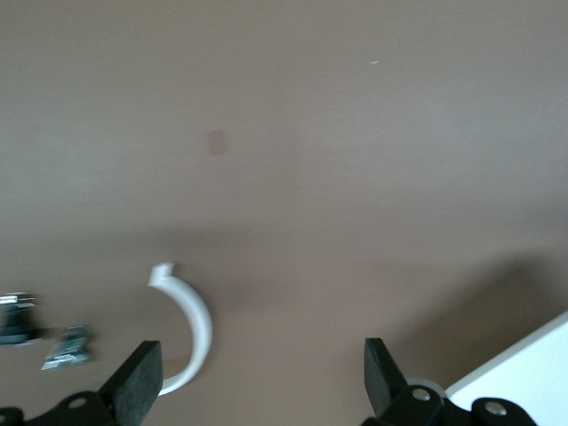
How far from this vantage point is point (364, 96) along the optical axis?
41.9cm

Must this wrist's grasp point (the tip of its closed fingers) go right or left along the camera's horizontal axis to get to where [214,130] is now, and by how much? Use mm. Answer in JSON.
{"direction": "left", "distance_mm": 79}

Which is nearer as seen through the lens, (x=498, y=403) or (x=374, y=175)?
(x=498, y=403)

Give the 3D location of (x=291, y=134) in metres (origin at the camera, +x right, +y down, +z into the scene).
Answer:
(0.006, -0.102, 0.424)

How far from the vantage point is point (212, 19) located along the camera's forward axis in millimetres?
409

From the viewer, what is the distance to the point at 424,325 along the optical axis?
0.45 meters

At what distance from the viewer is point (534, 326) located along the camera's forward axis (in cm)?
45.2

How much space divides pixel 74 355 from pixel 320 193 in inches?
14.98

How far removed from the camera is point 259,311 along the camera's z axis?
44.9 centimetres

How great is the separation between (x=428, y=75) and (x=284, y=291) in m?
0.32

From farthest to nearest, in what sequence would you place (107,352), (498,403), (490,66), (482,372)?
(107,352) > (490,66) > (482,372) > (498,403)

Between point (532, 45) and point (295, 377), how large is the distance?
0.51 meters

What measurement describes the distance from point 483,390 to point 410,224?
196 millimetres

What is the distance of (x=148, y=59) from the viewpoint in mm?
414

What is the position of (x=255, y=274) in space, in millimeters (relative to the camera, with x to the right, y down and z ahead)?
(-41, 74, 443)

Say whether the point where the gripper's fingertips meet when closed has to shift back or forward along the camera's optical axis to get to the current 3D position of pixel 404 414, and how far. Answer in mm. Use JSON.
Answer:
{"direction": "back", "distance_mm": 69}

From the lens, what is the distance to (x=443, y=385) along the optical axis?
1.513ft

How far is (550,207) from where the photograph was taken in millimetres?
434

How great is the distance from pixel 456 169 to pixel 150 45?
40.5cm

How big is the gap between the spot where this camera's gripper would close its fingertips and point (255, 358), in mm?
319

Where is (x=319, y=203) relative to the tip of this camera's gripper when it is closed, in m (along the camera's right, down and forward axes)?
(0.051, -0.079, 0.269)

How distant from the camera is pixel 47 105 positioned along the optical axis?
419 millimetres

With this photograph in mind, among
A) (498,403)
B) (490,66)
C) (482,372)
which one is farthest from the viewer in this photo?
(490,66)

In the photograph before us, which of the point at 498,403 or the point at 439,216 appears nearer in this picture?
the point at 498,403

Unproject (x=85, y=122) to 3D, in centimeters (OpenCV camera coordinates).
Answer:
(-24.8, -11.7, 42.2)

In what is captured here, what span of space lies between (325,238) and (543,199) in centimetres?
28.2

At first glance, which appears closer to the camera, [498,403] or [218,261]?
[498,403]
